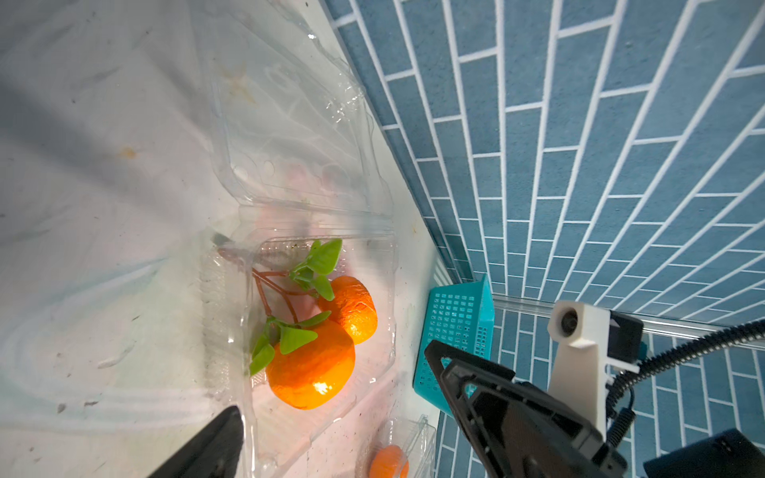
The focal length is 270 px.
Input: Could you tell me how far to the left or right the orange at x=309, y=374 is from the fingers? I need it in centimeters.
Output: Around 4.0 centimeters left.
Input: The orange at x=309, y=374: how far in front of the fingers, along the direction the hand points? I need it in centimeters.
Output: Approx. 5.6 centimeters.
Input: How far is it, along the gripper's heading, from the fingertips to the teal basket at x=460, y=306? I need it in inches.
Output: Around 13.6 inches to go.
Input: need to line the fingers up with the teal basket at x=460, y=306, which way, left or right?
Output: Right!
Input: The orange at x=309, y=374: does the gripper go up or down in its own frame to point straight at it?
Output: It's down in the gripper's frame.
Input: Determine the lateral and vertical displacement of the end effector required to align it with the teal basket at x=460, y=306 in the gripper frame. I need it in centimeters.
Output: It's 16.3 centimeters right and 21.8 centimeters down.
